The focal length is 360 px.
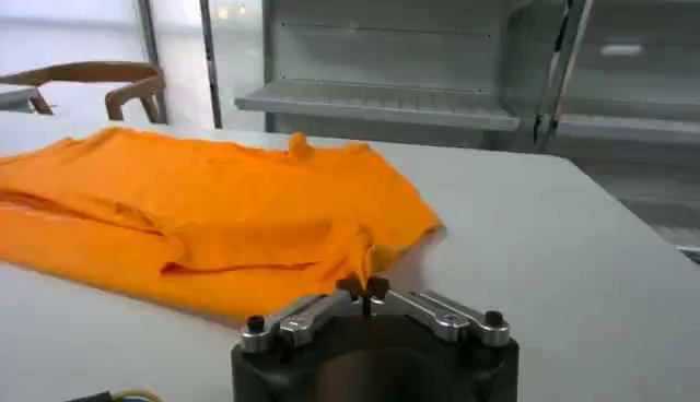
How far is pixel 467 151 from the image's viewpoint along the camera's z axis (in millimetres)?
589

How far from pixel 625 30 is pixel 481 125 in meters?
0.67

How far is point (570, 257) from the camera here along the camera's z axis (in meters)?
0.33

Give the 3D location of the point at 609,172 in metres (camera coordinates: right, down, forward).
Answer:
(1.012, -0.143, 1.421)

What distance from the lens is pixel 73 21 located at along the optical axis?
1770 mm

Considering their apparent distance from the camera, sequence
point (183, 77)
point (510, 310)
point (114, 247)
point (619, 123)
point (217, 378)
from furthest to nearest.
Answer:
point (183, 77)
point (619, 123)
point (114, 247)
point (510, 310)
point (217, 378)

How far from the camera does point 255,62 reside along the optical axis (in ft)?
4.92

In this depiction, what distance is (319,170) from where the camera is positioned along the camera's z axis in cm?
48.6

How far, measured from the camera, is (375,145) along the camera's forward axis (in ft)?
1.95

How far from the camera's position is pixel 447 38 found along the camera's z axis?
4.379ft

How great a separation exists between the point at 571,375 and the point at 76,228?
414 millimetres

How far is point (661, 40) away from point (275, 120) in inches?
56.71

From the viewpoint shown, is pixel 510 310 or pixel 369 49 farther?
pixel 369 49

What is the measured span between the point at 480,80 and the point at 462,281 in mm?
1284

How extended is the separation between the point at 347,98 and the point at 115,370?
1127 mm

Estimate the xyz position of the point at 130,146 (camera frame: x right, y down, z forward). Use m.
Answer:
(-0.337, -0.092, 0.541)

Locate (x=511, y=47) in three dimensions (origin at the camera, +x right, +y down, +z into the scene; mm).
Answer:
(546, -558, 1251)

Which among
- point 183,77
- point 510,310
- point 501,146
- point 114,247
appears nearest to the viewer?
point 510,310

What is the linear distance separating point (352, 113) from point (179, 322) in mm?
980

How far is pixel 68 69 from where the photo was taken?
1.58 meters

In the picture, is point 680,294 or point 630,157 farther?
point 630,157

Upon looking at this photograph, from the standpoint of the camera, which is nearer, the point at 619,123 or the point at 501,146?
the point at 619,123

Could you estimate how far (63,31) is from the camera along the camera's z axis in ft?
5.89
